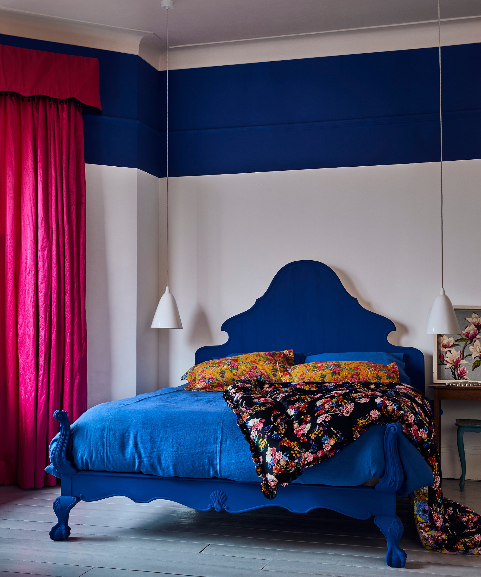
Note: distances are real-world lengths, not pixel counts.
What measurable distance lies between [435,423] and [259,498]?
171 cm

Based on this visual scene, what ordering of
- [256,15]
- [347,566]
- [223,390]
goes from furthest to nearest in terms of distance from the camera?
[256,15], [223,390], [347,566]

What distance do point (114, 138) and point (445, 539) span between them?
342cm

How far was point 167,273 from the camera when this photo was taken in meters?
4.66

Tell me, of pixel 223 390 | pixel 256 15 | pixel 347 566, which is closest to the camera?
pixel 347 566

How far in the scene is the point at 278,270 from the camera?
14.7 ft

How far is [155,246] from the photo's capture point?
464cm

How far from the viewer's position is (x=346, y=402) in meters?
2.58

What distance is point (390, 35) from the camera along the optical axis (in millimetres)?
4344

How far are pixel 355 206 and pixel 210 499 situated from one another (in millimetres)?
2554

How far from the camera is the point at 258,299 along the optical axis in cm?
445

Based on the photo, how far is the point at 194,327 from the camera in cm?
460

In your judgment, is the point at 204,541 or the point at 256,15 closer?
the point at 204,541

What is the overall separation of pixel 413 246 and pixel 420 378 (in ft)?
3.20

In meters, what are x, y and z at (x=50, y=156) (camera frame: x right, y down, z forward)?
(-1.31, -0.91, 3.92)

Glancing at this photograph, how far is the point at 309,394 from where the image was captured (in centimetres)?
276

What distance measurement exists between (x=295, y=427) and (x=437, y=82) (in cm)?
304

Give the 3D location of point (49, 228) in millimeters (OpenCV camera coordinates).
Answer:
(-1305, -413, 3879)

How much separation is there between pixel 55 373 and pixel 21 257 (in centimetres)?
82

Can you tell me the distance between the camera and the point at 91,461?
9.15 ft

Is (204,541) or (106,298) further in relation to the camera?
(106,298)

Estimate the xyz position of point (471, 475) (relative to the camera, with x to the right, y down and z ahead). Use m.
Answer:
(1.63, 1.32, 4.02)
